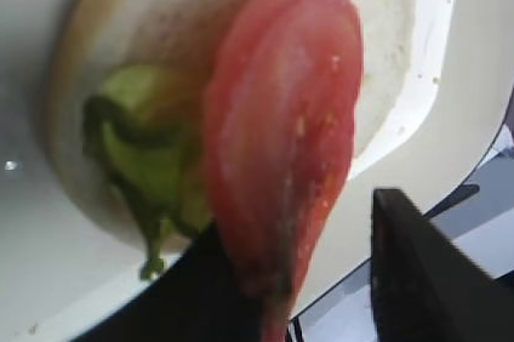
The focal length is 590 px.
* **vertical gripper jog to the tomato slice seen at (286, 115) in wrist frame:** 0.031 metres up
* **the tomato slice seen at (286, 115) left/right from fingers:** 0.006 metres to the left
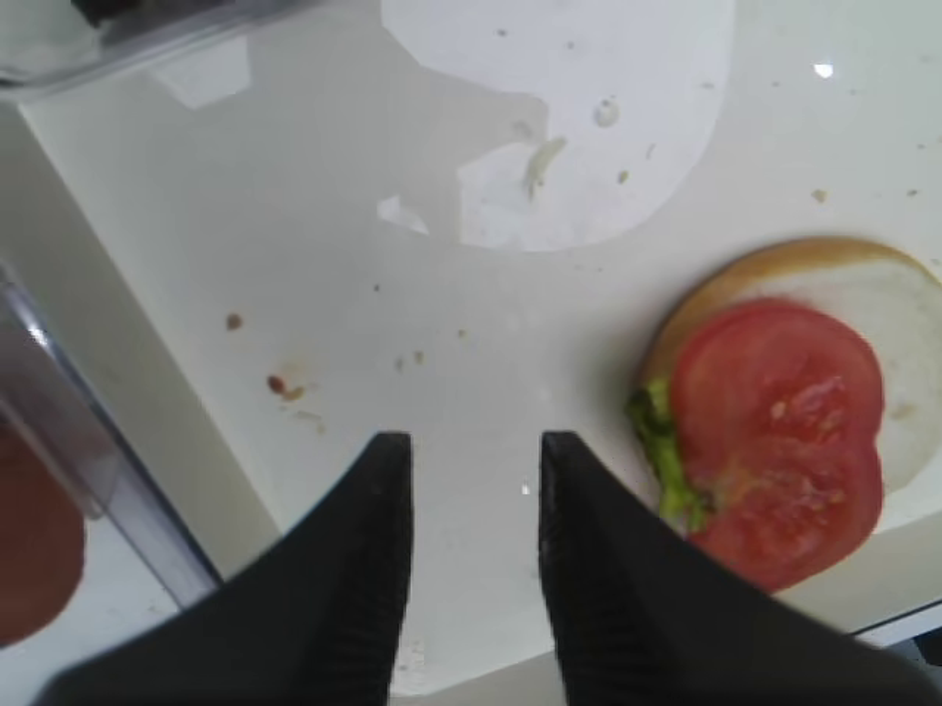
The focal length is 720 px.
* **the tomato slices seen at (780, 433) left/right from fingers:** 0.077 metres to the right
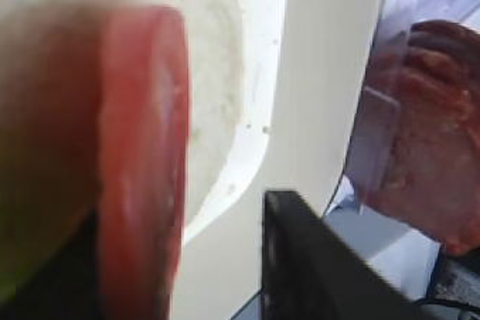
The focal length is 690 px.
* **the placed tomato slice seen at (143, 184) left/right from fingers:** 0.009 metres to the left
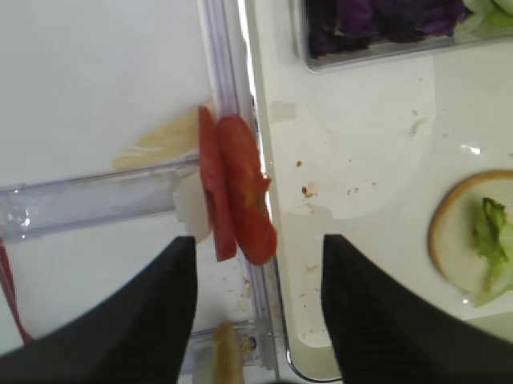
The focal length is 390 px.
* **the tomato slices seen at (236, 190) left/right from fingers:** 0.012 metres to the left
